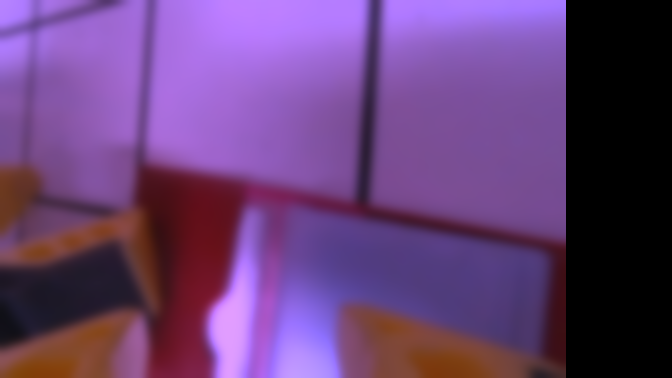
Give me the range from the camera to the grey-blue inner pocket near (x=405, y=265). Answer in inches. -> roughly 4.6 inches
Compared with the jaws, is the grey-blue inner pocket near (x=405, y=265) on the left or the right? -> right
